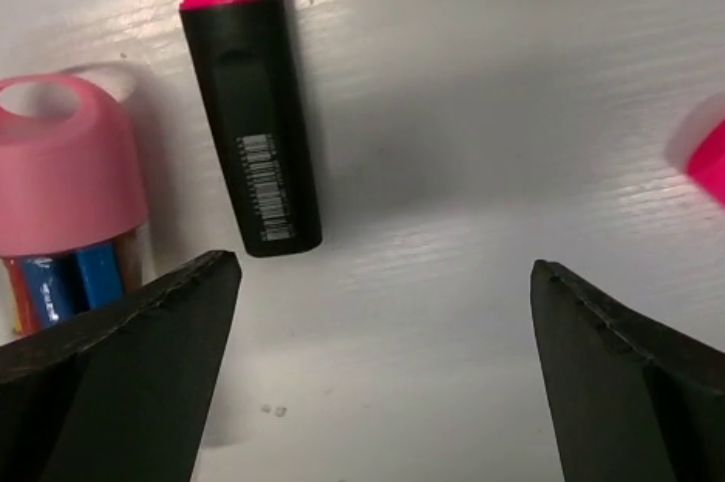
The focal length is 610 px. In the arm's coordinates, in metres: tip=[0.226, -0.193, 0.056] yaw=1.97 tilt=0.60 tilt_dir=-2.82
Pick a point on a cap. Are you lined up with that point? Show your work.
Cap: at (53, 186)
Where the gripper would land if lowered straight down: (379, 218)
Gap right in the picture ≈ -0.079 m
Gap up in the picture ≈ 0.020 m
Picture right, in the arm's axes = (cos(yaw), sin(yaw)) = (cos(1.97), sin(1.97)) = (-0.389, 0.921)
Picture up, in the arm's axes = (-sin(yaw), cos(yaw)) = (-0.921, -0.389)
Move = gap right × picture right + gap up × picture up = -0.079 × (-0.389, 0.921) + 0.020 × (-0.921, -0.389) = (0.012, -0.081) m
New position = tip + move = (0.226, -0.193) + (0.012, -0.081) = (0.238, -0.274) m
Length of the move = √(0.012² + (-0.081)²) = 0.082 m
Lined up (within 0.02 m)? 0.082 ≥ 0.02, so no
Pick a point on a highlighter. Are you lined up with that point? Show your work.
Highlighter: at (235, 20)
Where the gripper would land if lowered straight down: (379, 218)
Gap right in the picture ≈ -0.037 m
Gap up in the picture ≈ 0.059 m
Picture right, in the arm's axes = (cos(yaw), sin(yaw)) = (cos(1.97), sin(1.97)) = (-0.389, 0.921)
Picture up, in the arm's axes = (-sin(yaw), cos(yaw)) = (-0.921, -0.389)
Move = gap right × picture right + gap up × picture up = -0.037 × (-0.389, 0.921) + 0.059 × (-0.921, -0.389) = (-0.040, -0.057) m
New position = tip + move = (0.226, -0.193) + (-0.040, -0.057) = (0.186, -0.250) m
Length of the move = √((-0.040)² + (-0.057)²) = 0.070 m
Lined up (within 0.02 m)? 0.070 ≥ 0.02, so no
